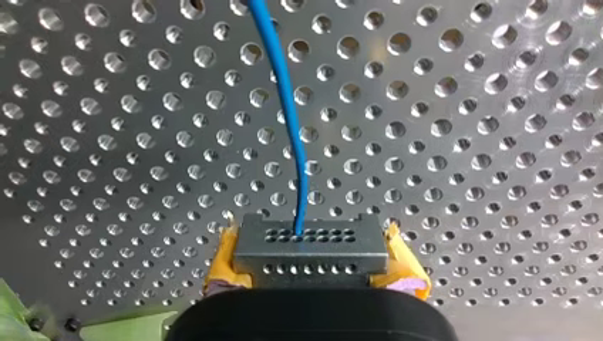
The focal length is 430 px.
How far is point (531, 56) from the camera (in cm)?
17.1
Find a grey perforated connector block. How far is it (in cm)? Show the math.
Position in the image: (329, 257)
Opposite edges: (235, 251), (386, 251)
Size in pixels = 386 - 235 = 151 px
Real size ≈ 4.0 cm
Depth = focal length * real size / size in pixels = 430 * 4.0 / 151 = 11.4 cm
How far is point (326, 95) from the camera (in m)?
0.188
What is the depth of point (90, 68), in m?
0.189
